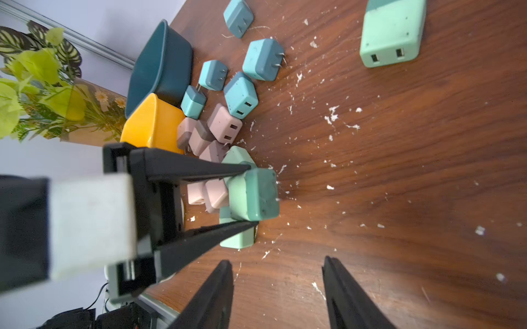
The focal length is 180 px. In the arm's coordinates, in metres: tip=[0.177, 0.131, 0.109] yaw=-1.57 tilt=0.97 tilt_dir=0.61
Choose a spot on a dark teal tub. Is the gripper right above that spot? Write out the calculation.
Dark teal tub: pixel (162, 72)
Spot straight below the gripper: (341, 251)
Error right in the image: about -0.306 m
Error up in the image: about 0.293 m
Image right, in the arm's axes = (cos(yaw), sin(yaw)) = (cos(-1.57), sin(-1.57)) = (0.001, -1.000)
Image up, in the arm's axes = (-sin(yaw), cos(yaw)) = (1.000, 0.001)
Move = error right * image right + error up * image up = -0.306 * (0.001, -1.000) + 0.293 * (1.000, 0.001) = (0.293, 0.306) m
Goal = tip + move = (0.177, 0.131) + (0.293, 0.306) = (0.470, 0.437) m
Length of the move = sqrt(0.293^2 + 0.306^2) = 0.424 m
Lined up (within 0.02 m)? 0.424 >= 0.02, so no
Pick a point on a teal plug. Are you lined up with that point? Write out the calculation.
Teal plug: pixel (394, 18)
Spot straight below the gripper: (341, 251)
Error right in the image: about 0.069 m
Error up in the image: about 0.165 m
Image right, in the arm's axes = (cos(yaw), sin(yaw)) = (cos(-1.57), sin(-1.57)) = (0.001, -1.000)
Image up, in the arm's axes = (-sin(yaw), cos(yaw)) = (1.000, 0.001)
Move = error right * image right + error up * image up = 0.069 * (0.001, -1.000) + 0.165 * (1.000, 0.001) = (0.165, -0.069) m
Goal = tip + move = (0.177, 0.131) + (0.165, -0.069) = (0.342, 0.062) m
Length of the move = sqrt(0.165^2 + (-0.069)^2) = 0.179 m
Lined up (within 0.02 m)? 0.179 >= 0.02, so no
